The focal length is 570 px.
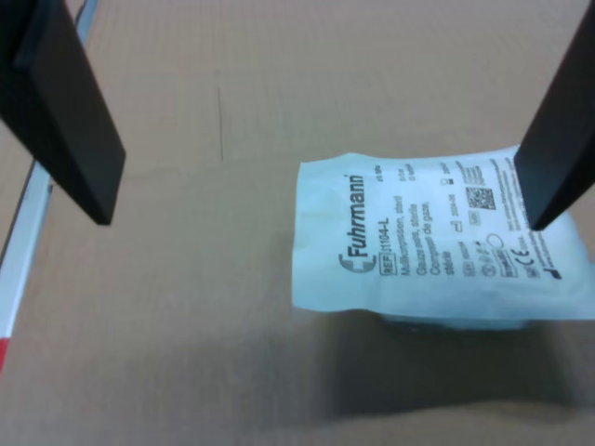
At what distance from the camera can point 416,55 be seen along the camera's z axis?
12.00 inches

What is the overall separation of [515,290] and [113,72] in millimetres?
240

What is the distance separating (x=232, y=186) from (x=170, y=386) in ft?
0.300

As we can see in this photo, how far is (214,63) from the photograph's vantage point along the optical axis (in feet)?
1.018

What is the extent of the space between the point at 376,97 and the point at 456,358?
0.146 meters

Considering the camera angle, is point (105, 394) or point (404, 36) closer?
point (105, 394)

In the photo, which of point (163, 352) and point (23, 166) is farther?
point (23, 166)

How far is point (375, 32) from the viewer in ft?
1.070

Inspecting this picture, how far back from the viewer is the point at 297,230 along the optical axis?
16.8cm

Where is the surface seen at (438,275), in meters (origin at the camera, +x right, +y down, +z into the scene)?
(0.038, 0.015, 0.157)

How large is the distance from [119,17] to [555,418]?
32.3cm

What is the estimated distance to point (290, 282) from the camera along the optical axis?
0.647 feet

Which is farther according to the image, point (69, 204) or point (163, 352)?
point (69, 204)

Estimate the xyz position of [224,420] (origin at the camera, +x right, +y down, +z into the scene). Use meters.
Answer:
(-0.021, 0.056, 0.162)

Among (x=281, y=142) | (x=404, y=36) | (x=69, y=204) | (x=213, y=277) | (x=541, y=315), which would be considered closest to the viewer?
(x=541, y=315)

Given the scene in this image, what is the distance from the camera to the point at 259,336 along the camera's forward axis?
18.2 centimetres

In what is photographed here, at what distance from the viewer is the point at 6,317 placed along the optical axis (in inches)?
7.59

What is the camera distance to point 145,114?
0.277 metres

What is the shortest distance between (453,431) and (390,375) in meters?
0.023

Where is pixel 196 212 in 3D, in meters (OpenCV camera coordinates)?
(-0.041, -0.004, 0.225)

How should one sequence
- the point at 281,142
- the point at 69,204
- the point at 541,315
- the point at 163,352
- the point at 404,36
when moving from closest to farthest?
1. the point at 541,315
2. the point at 163,352
3. the point at 69,204
4. the point at 281,142
5. the point at 404,36

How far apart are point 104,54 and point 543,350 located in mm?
270

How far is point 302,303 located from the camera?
155mm
